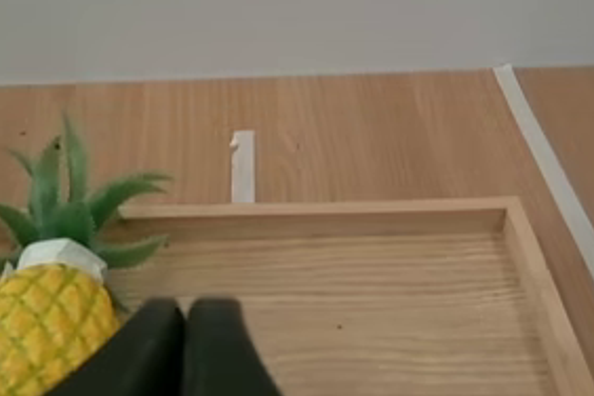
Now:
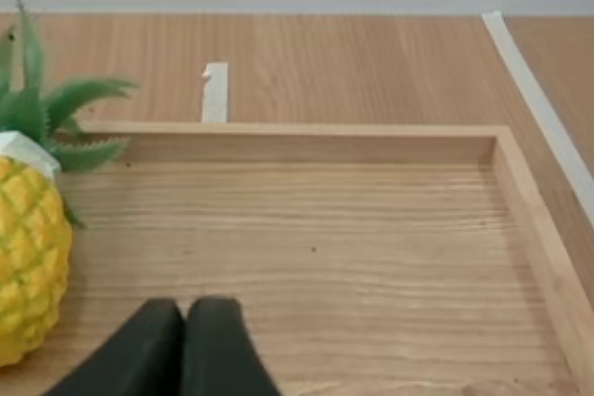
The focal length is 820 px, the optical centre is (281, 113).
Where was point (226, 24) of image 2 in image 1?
[250, 88]
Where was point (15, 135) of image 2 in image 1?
[66, 242]
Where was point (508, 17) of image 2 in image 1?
[519, 70]
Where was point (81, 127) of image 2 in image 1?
[121, 213]
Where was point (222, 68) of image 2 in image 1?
[248, 137]
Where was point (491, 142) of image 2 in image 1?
[502, 213]
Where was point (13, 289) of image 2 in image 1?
out of view
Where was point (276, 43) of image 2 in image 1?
[298, 107]
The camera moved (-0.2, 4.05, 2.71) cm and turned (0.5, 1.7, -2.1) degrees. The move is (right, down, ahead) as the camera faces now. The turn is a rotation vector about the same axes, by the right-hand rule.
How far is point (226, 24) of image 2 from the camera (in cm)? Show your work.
In image 1: (250, 88)
Lens distortion: small
Corrected for the turn = (250, 88) rotated by (-0.5, -1.7, 2.1) degrees = (226, 94)
Shift in y = 94 - 24 = 70 px
Pixels from centre = 94 - 113 = -19 px
Depth = (focal length × move down - pixels from centre × move ahead) / shift = (820 × 4.05 - (-19) × 2.71) / 70 = (3321 - (-51.49)) / 70 = 3372.49 / 70 = 48.2 cm
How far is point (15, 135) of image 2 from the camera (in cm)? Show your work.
In image 1: (66, 242)
Lens distortion: small
Corrected for the turn = (66, 242) rotated by (-0.5, -1.7, 2.1) degrees = (35, 242)
Shift in y = 242 - 135 = 107 px
Pixels from centre = 242 - 113 = 129 px
Depth = (focal length × move down - pixels from centre × move ahead) / shift = (820 × 4.05 - 129 × 2.71) / 107 = (3321 - 349.59) / 107 = 2971.41 / 107 = 27.8 cm
